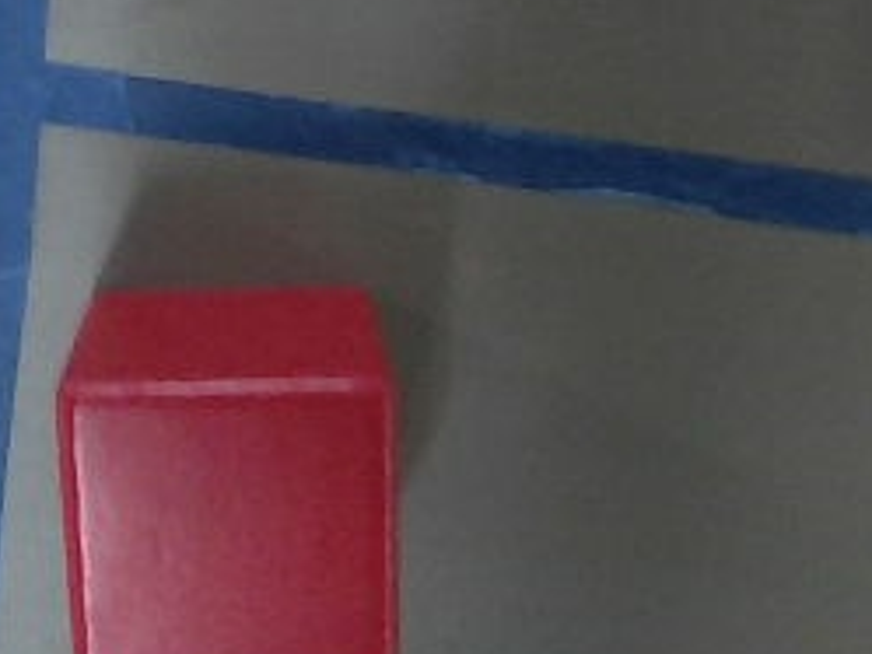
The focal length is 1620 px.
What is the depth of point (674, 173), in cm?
27.1
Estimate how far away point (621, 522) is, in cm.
29.1
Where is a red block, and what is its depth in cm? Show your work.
Position in the image: (222, 414)
Edge pixels: (66, 490), (395, 484)
Size in the image = √((395 − 66)² + (490 − 484)²) = 329 px
True size ≈ 4.8 cm
Distance from the camera = focal length × true size / size in the image = 1620 × 4.8 / 329 = 23.6 cm
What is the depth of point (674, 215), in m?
0.273
